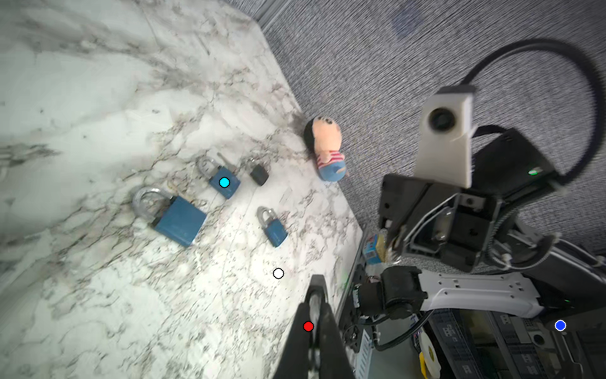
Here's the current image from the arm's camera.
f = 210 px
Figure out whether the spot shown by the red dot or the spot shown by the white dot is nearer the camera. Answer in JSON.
{"value": "spot shown by the red dot"}
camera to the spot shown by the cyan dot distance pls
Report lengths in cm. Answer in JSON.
{"value_cm": 30.6}
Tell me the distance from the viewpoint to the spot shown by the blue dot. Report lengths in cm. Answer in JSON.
{"value_cm": 35.0}
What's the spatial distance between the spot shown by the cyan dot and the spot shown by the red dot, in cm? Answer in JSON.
{"value_cm": 26.8}
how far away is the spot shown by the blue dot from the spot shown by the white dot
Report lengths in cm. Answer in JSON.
{"value_cm": 47.4}
